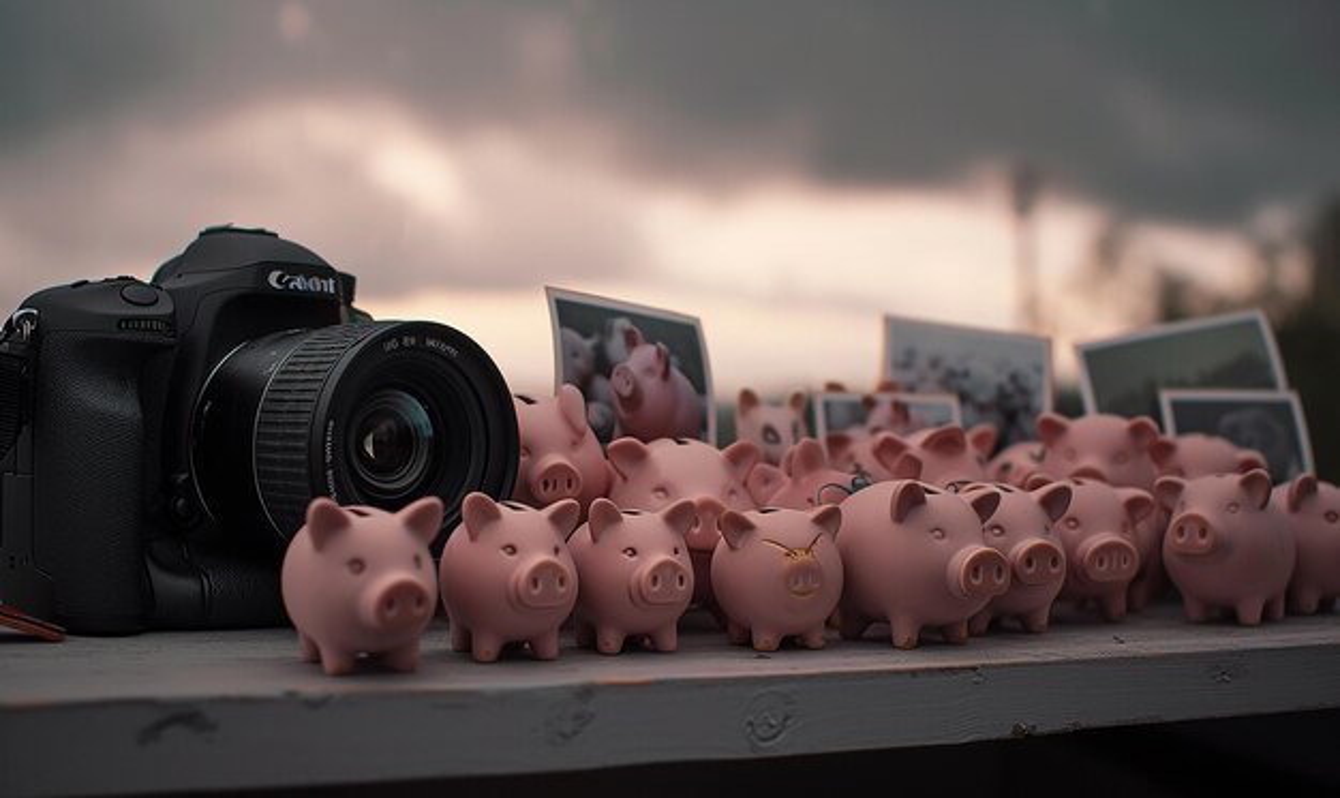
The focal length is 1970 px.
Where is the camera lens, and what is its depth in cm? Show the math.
Pixel: (349, 424)
Opposite edges: (191, 441), (512, 407)
Apparent size = sqrt((512 - 191)^2 + (441 - 407)^2) = 323 px
Physical size ≈ 9.0 cm
Depth = focal length * physical size / apparent size = 1970 * 9.0 / 323 = 54.9 cm
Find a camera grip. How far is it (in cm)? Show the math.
Pixel: (93, 480)
Opposite edges: (88, 334), (95, 632)
Apparent size = sqrt((95 - 88)^2 + (632 - 334)^2) = 298 px
Physical size ≈ 8.2 cm
Depth = focal length * physical size / apparent size = 1970 * 8.2 / 298 = 54.2 cm
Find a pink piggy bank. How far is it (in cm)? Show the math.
Pixel: (362, 582)
Opposite edges: (328, 672), (420, 499)
Apparent size = sqrt((420 - 328)^2 + (672 - 499)^2) = 196 px
Physical size ≈ 4.7 cm
Depth = focal length * physical size / apparent size = 1970 * 4.7 / 196 = 47.2 cm
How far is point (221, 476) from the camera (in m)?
0.55
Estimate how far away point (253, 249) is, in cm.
58.0
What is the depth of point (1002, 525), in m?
0.55
